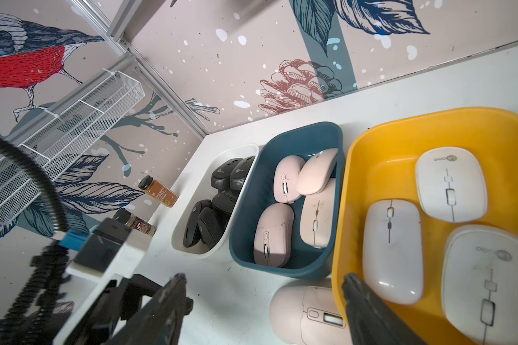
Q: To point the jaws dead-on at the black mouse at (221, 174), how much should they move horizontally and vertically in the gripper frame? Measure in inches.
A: left: 4.0 / down: 4.5
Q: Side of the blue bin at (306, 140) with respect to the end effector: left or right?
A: right
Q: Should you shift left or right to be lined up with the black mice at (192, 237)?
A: left
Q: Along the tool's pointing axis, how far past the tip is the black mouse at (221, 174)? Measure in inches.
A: 12.8
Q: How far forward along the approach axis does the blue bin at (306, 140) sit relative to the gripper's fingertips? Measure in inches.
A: 12.0
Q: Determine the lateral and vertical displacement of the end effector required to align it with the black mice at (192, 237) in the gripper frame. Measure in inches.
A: left: 5.6 / down: 7.3
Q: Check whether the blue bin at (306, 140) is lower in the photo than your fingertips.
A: no
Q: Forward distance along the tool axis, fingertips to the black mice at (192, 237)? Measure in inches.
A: 8.7
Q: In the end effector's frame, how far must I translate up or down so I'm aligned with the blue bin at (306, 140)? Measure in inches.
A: down: 1.3
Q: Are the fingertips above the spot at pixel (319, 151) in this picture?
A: no
